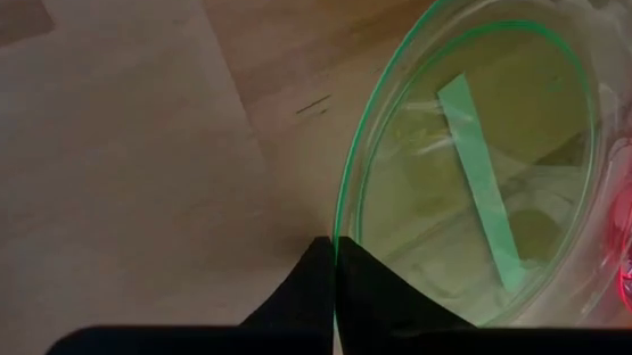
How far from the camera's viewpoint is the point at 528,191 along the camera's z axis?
0.151 meters

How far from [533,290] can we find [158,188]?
0.564ft

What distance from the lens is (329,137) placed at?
10.1 cm

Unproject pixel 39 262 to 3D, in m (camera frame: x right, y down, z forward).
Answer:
(-0.059, 0.018, 0.075)

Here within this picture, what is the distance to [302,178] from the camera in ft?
0.329

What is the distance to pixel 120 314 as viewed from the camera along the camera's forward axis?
86 mm

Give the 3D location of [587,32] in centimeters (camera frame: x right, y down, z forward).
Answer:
(10.1, -5.4, 14.3)

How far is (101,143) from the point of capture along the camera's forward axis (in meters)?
0.076

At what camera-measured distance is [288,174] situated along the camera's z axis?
0.098 meters

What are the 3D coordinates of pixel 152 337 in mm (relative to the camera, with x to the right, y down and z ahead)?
(-15, 15, 33)

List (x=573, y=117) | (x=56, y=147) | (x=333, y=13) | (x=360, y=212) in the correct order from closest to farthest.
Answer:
(x=56, y=147)
(x=333, y=13)
(x=360, y=212)
(x=573, y=117)

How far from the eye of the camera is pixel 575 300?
19.3 centimetres

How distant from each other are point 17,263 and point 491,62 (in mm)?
142

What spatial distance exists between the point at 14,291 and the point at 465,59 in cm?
13.4

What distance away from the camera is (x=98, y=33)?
7.1 centimetres

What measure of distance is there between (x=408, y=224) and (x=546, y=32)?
83 mm

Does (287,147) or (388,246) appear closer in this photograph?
(287,147)

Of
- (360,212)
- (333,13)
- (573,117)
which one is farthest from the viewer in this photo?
(573,117)

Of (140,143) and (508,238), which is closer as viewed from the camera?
(140,143)

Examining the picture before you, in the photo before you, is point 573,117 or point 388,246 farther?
point 573,117

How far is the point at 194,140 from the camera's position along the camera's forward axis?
3.32 inches

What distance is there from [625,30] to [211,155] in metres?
0.170

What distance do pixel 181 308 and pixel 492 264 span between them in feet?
0.403
